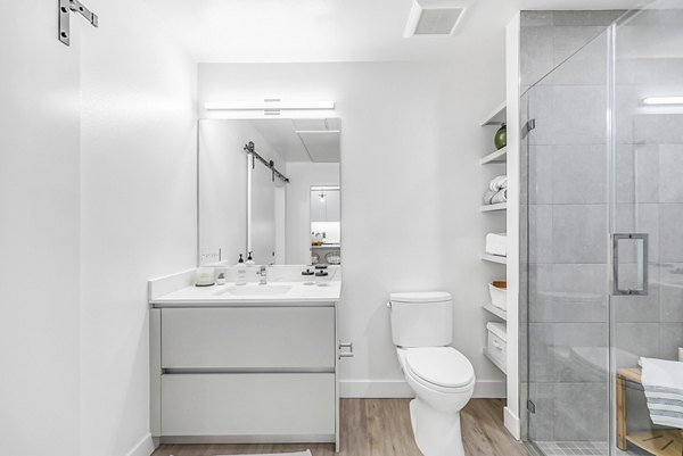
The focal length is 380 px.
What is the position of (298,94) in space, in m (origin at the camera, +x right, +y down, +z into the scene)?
(-0.30, -0.94, 2.65)

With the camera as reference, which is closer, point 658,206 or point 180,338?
point 658,206

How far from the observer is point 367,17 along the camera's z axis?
2.09m

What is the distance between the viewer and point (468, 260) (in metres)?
2.61

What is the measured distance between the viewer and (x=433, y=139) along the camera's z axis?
262cm

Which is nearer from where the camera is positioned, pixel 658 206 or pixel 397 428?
pixel 658 206

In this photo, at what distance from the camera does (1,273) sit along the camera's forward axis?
1105 mm

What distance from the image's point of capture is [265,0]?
193 centimetres

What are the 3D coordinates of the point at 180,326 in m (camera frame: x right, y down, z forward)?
(-0.85, 0.52, 1.99)

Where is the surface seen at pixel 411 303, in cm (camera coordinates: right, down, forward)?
(45, 48, 242)

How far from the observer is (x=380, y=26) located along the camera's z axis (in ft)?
7.17

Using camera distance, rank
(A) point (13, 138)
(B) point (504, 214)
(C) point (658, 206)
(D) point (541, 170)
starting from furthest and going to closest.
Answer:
(B) point (504, 214) → (D) point (541, 170) → (C) point (658, 206) → (A) point (13, 138)

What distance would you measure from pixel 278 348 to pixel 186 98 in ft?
5.55

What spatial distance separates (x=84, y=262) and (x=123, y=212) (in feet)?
1.08

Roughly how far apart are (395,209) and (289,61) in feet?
4.17

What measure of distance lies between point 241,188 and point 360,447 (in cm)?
178

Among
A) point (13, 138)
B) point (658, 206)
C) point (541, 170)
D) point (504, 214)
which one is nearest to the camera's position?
point (13, 138)

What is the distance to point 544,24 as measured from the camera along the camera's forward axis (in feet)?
6.81

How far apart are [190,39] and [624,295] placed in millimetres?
2635

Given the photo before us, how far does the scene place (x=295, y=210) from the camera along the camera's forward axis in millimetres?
2650

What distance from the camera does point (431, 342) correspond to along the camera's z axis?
2.39m

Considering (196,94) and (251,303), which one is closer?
(251,303)

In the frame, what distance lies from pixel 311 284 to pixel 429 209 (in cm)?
96
